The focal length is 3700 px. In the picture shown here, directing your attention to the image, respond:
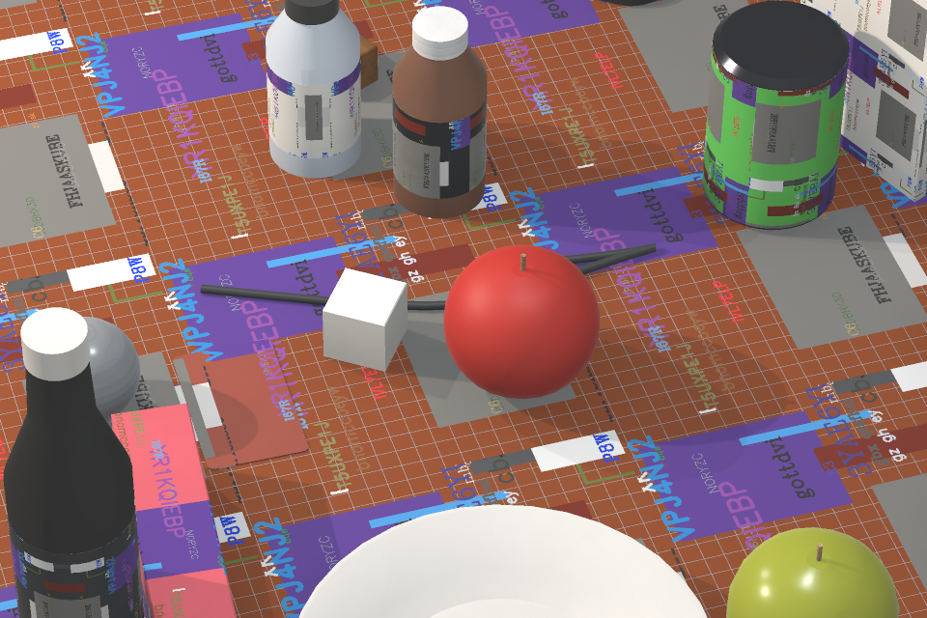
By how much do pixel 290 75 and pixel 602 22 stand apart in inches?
9.23

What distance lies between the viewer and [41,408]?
1.676 m

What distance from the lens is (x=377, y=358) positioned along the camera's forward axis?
1.964 metres

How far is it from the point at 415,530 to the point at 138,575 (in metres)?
0.159

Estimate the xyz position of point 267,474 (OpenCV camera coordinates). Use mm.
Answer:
(-101, 86, 1915)

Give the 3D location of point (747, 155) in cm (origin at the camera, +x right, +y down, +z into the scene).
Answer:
(15.5, -8.3, 201.3)

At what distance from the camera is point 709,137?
203.6 cm

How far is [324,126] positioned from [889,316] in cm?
32.9

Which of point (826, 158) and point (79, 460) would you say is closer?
point (79, 460)

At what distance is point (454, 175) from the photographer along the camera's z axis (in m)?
2.035

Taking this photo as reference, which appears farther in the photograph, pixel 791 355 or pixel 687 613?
pixel 791 355

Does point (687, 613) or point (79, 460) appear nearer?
point (79, 460)

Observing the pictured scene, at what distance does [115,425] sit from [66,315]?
0.214m

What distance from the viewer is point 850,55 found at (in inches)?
80.83

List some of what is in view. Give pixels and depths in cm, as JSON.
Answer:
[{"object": "bottle", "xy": [70, 486], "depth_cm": 169.6}]

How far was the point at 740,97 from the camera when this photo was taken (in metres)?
1.989

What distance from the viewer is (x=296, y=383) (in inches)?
77.26

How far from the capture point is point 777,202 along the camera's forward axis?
2031 millimetres
